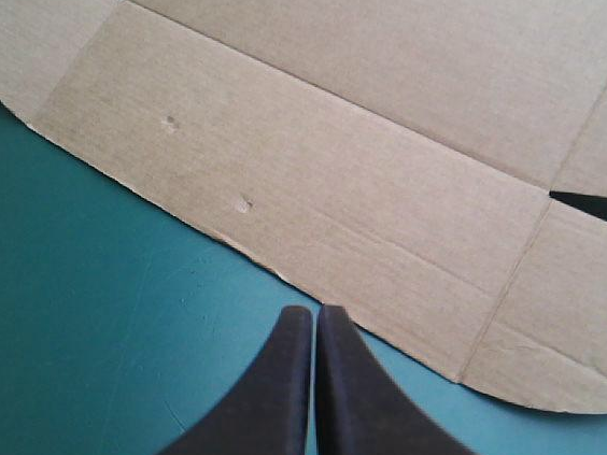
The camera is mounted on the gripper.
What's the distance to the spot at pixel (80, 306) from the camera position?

25.6cm.

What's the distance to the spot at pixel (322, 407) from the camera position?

9.8cm.

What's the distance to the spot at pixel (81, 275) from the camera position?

26.2cm.

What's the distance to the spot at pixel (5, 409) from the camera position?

23.7cm.

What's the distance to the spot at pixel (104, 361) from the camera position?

24.5cm.

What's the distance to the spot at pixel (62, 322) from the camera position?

25.3cm.

